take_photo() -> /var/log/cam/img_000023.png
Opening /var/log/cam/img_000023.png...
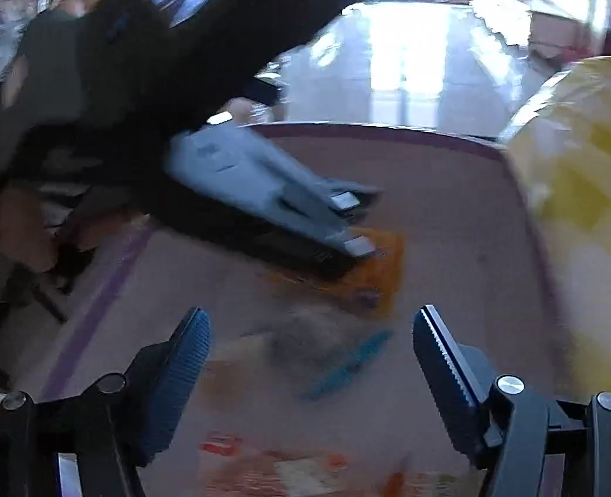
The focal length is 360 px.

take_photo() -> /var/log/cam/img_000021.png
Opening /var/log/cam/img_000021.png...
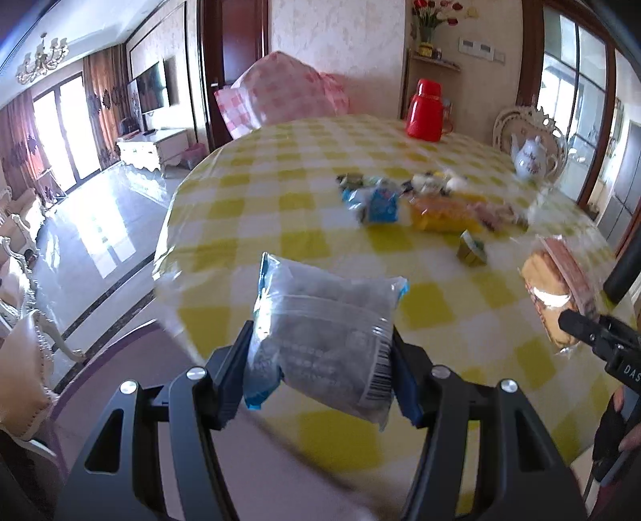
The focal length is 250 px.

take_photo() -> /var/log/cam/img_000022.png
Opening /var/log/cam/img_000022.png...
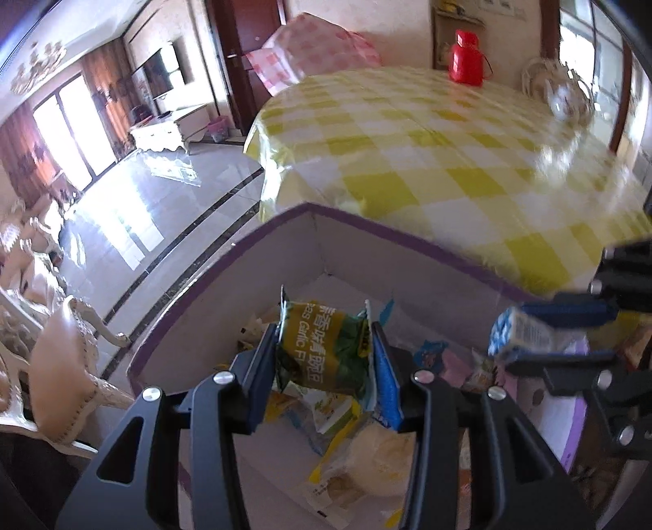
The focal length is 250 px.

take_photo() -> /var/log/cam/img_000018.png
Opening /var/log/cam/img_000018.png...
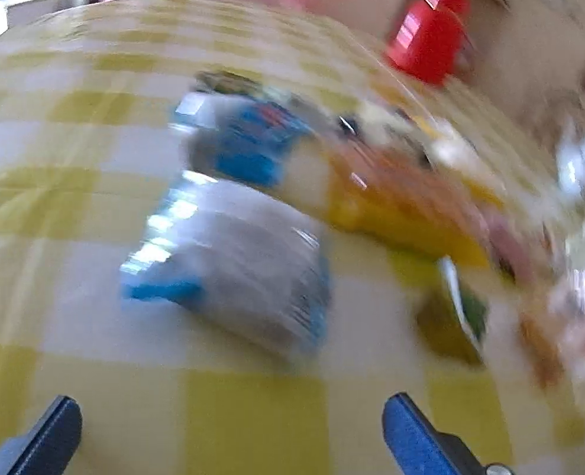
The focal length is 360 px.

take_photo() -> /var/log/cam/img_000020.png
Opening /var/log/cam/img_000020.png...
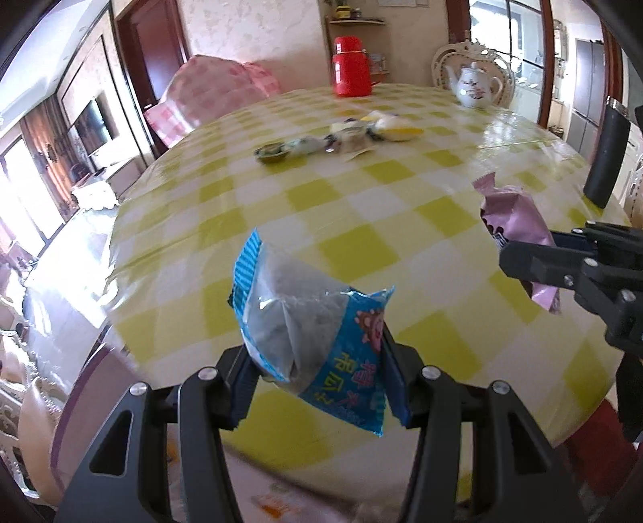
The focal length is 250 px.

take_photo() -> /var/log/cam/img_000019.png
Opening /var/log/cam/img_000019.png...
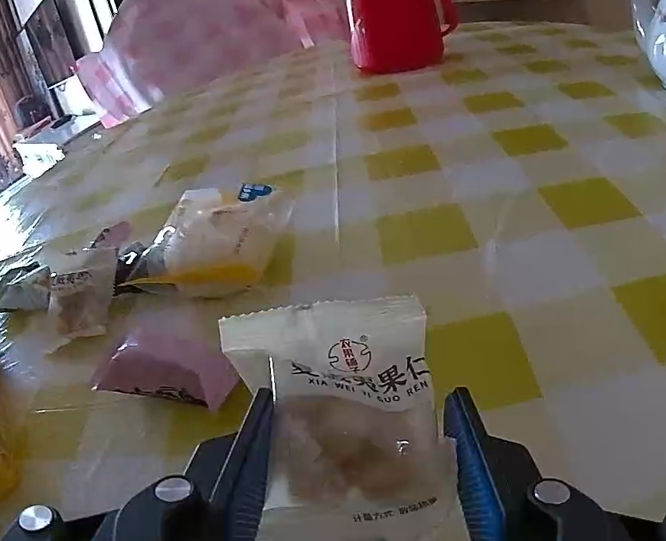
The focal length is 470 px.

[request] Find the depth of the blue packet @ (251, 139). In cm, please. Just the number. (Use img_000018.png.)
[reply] 18.4
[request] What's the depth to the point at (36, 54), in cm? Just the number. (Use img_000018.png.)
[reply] 29.1
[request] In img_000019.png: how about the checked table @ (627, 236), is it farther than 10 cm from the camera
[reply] Yes
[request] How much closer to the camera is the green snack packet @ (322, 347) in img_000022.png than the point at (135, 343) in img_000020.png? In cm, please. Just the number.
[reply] 7.6
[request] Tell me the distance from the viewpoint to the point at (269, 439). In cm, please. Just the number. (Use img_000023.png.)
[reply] 22.4
